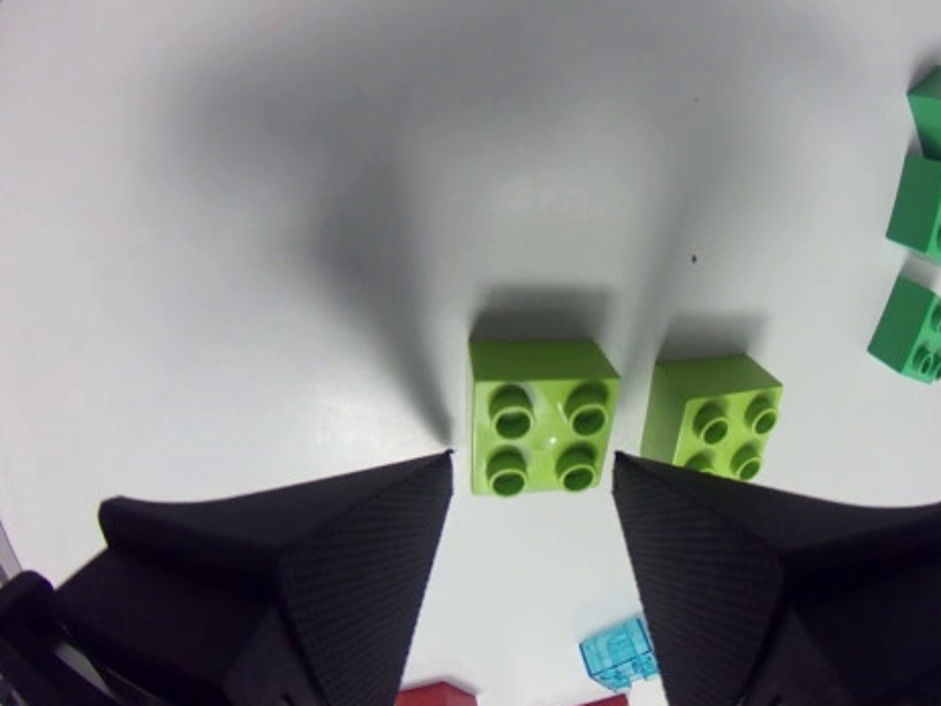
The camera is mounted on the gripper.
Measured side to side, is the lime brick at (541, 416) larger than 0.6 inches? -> Yes
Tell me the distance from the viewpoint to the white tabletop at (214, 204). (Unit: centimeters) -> ~8.0 centimeters
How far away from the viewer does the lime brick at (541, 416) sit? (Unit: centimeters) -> ~9.5 centimeters
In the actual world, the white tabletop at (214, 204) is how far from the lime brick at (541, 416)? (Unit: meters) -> ~0.086 meters
